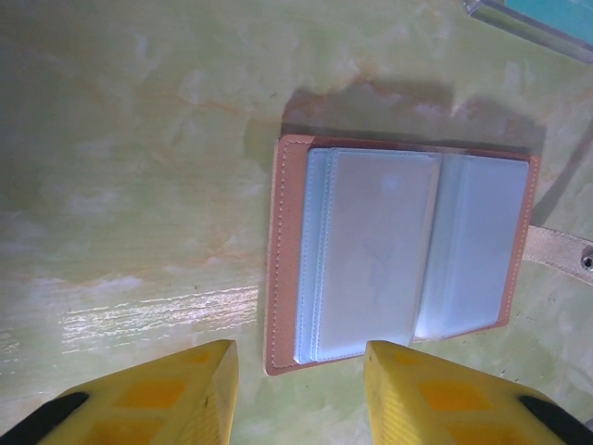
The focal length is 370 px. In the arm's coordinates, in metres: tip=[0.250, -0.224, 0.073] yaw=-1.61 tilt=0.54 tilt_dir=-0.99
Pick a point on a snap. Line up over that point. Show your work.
Snap: pixel (587, 263)
Going straight down, the gripper lands at: (236, 266)
Offset right in the image: about 0.179 m
Offset up in the image: about -0.010 m
Image right, in the arm's axes = (cos(yaw), sin(yaw)) = (cos(-1.61), sin(-1.61)) = (-0.039, -0.999)
Image up, in the arm's axes = (-sin(yaw), cos(yaw)) = (0.999, -0.039)
Move = offset right * image right + offset up * image up = 0.179 * (-0.039, -0.999) + (-0.010) * (0.999, -0.039) = (-0.017, -0.178) m
Target = tip + move = (0.250, -0.224) + (-0.017, -0.178) = (0.233, -0.402) m
Length of the move = sqrt((-0.017)^2 + (-0.178)^2) = 0.179 m
Lined up already (within 0.02 m)? 0.179 >= 0.02, so no
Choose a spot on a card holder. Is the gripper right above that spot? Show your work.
Card holder: pixel (380, 250)
Going straight down, the gripper lands at: (236, 266)
Offset right in the image: about 0.063 m
Offset up in the image: about 0.003 m
Image right, in the arm's axes = (cos(yaw), sin(yaw)) = (cos(-1.61), sin(-1.61)) = (-0.039, -0.999)
Image up, in the arm's axes = (-sin(yaw), cos(yaw)) = (0.999, -0.039)
Move = offset right * image right + offset up * image up = 0.063 * (-0.039, -0.999) + 0.003 * (0.999, -0.039) = (0.001, -0.063) m
Target = tip + move = (0.250, -0.224) + (0.001, -0.063) = (0.251, -0.287) m
Length of the move = sqrt(0.001^2 + (-0.063)^2) = 0.063 m
Lined up (within 0.02 m)? 0.063 >= 0.02, so no
